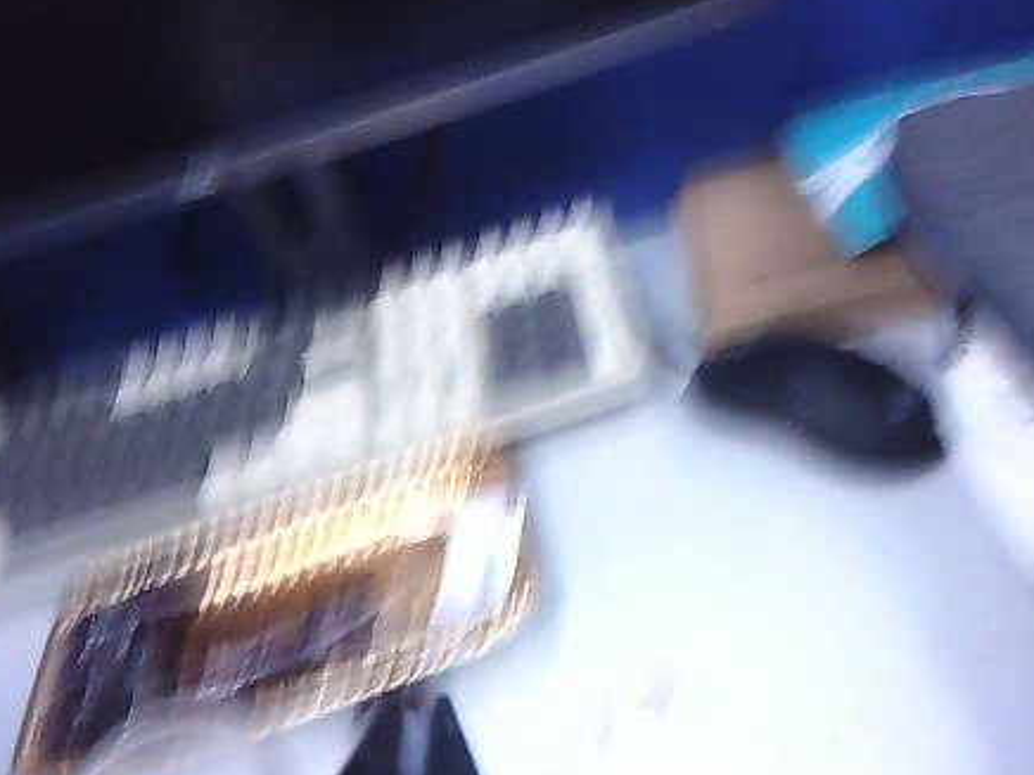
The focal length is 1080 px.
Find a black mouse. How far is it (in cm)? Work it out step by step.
Position in the image: (817, 396)
Opposite edges: (714, 351), (944, 445)
Size in the image = √((944 - 714)² + (445 - 351)²) = 248 px
Actual size ≈ 11.4 cm
Depth = focal length × actual size / size in the image = 1080 × 11.4 / 248 = 49.6 cm
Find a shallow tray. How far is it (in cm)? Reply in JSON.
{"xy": [278, 610], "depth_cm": 49.0}
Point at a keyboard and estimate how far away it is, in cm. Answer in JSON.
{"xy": [292, 387], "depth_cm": 61.2}
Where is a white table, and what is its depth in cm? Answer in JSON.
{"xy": [788, 622], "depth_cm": 41.7}
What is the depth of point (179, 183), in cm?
56.3
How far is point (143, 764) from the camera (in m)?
0.447
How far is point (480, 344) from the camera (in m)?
0.588
